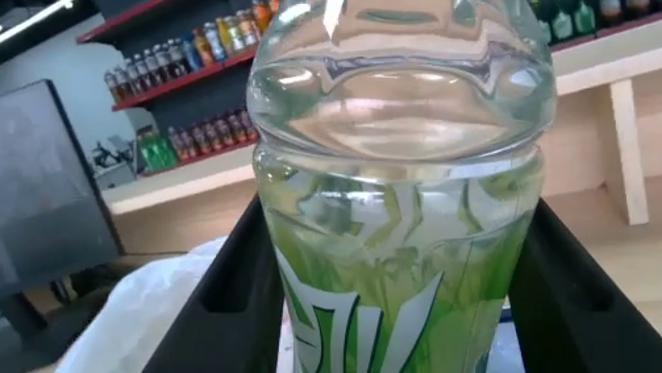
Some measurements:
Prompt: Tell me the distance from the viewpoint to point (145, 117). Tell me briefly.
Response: Roughly 2.54 m from the viewpoint.

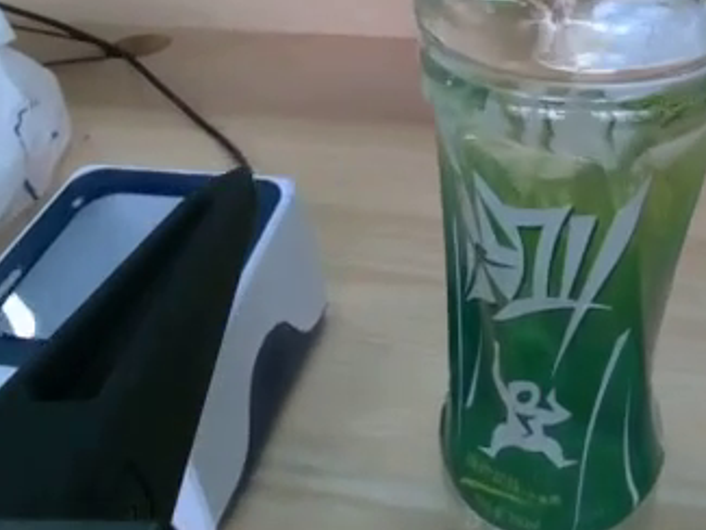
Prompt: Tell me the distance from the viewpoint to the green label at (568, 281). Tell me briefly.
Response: Roughly 0.14 m from the viewpoint.

